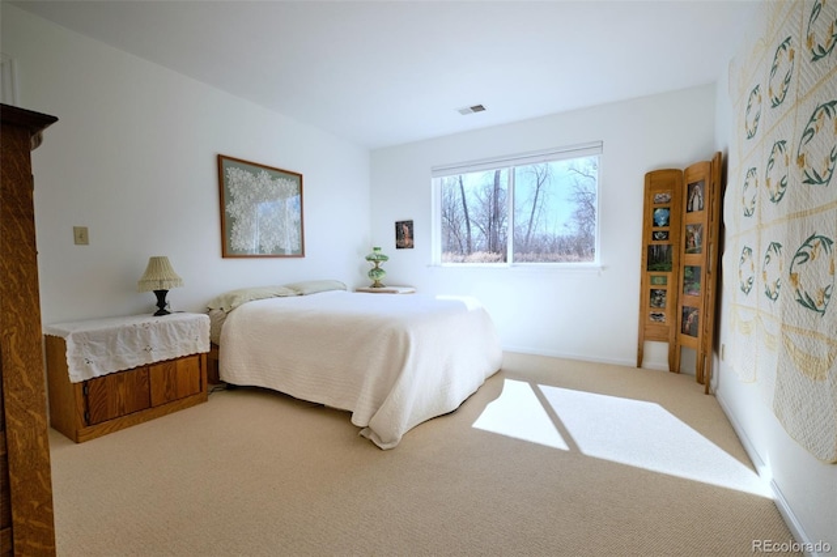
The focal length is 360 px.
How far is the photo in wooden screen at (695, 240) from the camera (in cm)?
306.2
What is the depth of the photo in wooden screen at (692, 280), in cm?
309.4
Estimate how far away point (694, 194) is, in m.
3.037
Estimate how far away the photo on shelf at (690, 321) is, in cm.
312.1
